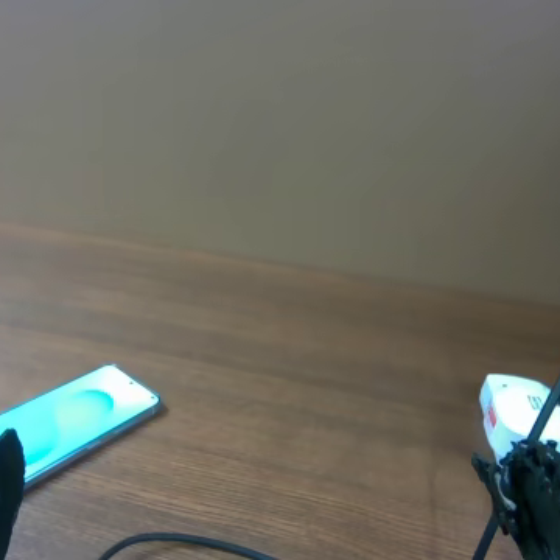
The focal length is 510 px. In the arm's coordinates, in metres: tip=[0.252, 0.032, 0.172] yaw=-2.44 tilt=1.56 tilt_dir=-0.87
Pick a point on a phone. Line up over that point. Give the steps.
Phone: pixel (87, 411)
Going straight down, the gripper lands: below the picture
Gap right in the picture ≈ -0.112 m
Gap up in the picture ≈ 0.213 m
Picture right, in the arm's axes = (cos(yaw), sin(yaw)) = (cos(-2.44), sin(-2.44)) = (-0.764, -0.645)
Picture up, in the arm's axes = (-sin(yaw), cos(yaw)) = (0.645, -0.764)
Move = gap right × picture right + gap up × picture up = -0.112 × (-0.764, -0.645) + 0.213 × (0.645, -0.764) = (0.223, -0.090) m
Target = tip + move = (0.252, 0.032) + (0.223, -0.090) = (0.475, -0.058) m
Distance to move = √(0.223² + (-0.090)²) = 0.240 m
Lined up already (within 0.02 m)? 0.240 ≥ 0.02, so no
